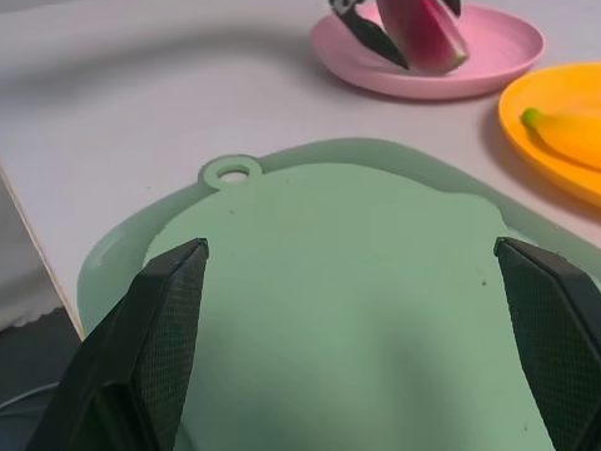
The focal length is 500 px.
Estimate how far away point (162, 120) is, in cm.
37.1
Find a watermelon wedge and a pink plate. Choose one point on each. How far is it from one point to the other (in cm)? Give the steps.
Watermelon wedge: pixel (420, 25), depth ≈ 36.6 cm
Pink plate: pixel (506, 44), depth ≈ 43.9 cm
Offset in the image plane ≈ 9.5 cm
Depth offset = 43.9 − 36.6 = 7.3 cm
Total distance = √(offset in the image plane² + depth offset²) = √(9.5² + 7.3²) = 12.0 cm
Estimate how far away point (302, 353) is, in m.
0.208
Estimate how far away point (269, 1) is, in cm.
58.7
